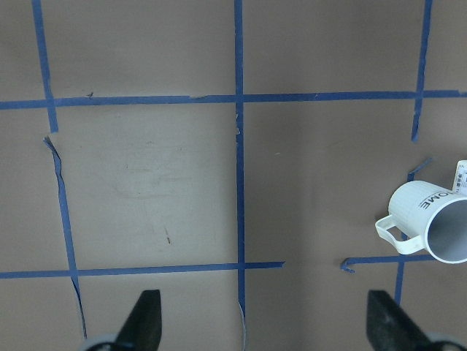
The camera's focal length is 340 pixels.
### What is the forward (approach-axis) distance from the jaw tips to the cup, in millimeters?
236

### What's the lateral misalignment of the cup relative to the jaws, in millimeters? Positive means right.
+211

